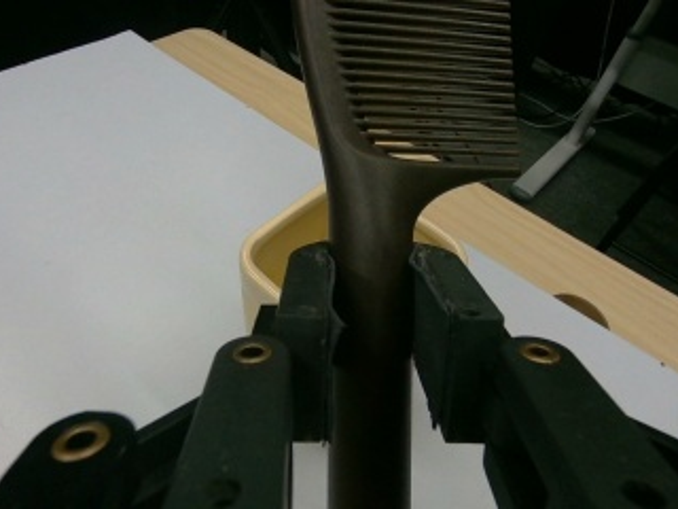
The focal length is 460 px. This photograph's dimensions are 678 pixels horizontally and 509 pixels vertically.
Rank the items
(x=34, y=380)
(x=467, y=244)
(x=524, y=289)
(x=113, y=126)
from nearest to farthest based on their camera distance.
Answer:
(x=34, y=380) < (x=524, y=289) < (x=467, y=244) < (x=113, y=126)

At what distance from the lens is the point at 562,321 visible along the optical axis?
1.049ft

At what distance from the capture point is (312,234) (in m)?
0.23

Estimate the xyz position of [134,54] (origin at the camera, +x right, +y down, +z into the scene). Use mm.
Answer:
(-220, -216, 489)

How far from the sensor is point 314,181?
1.276 ft

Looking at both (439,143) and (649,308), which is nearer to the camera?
(439,143)

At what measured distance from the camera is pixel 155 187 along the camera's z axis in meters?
0.37

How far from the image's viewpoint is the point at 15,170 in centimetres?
36.2

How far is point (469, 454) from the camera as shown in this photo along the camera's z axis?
0.26 metres

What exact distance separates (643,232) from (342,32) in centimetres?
149.9

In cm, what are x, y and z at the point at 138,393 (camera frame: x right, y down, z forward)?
(-11.5, 8.0, 26.0)

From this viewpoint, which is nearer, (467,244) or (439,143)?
(439,143)

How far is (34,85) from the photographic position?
1.427ft

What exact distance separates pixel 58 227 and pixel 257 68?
30.0cm

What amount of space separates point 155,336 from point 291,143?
0.21 metres

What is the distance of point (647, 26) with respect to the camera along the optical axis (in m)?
1.21

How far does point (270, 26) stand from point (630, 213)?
1.11 meters

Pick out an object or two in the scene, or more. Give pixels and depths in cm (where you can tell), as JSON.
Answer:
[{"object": "cream square cup", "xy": [280, 249]}, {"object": "dark brown comb", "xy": [407, 117], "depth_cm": 8.6}]
